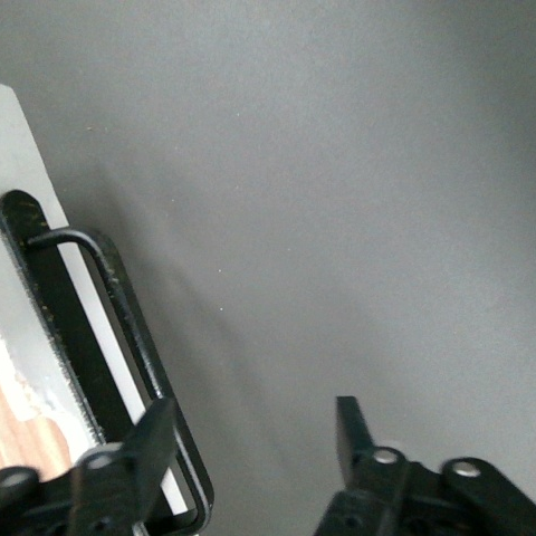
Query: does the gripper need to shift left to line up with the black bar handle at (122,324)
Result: yes
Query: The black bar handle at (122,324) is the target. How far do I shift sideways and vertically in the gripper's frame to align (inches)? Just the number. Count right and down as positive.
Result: -2.4, -1.4
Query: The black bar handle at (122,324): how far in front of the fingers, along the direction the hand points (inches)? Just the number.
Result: 1.3
